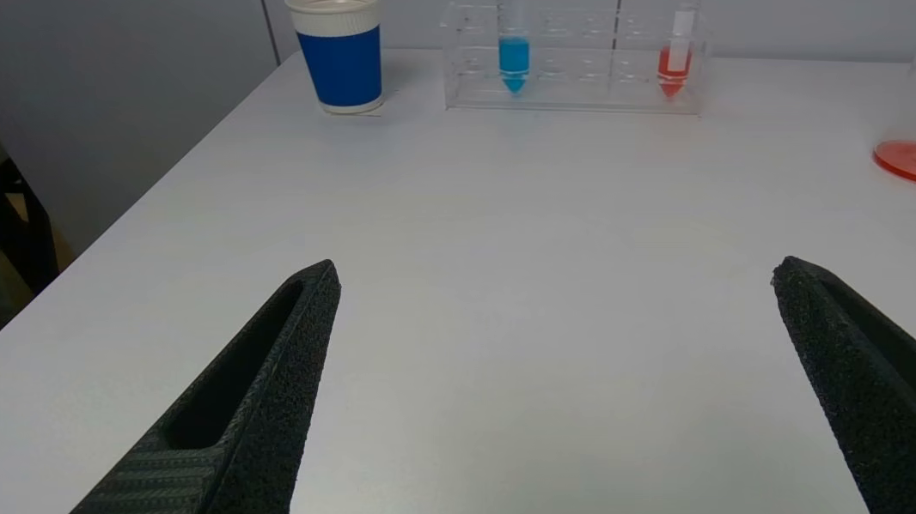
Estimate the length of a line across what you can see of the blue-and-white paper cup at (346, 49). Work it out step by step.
Physical span ≈ 6.7 cm
Edge pixels: (301, 51), (381, 49)
Apparent span = √((381 - 301)² + (51 - 49)²) = 80 px
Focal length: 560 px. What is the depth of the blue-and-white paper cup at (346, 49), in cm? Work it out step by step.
Distance from the camera = focal length × physical span / apparent span = 560 × 6.7 / 80 = 46.9 cm
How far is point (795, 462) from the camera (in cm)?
24.3
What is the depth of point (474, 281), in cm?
33.3
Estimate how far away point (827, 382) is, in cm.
10.1
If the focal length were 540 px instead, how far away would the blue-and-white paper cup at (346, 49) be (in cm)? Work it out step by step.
Distance from the camera = focal length × physical span / apparent span = 540 × 6.7 / 80 = 45.2 cm
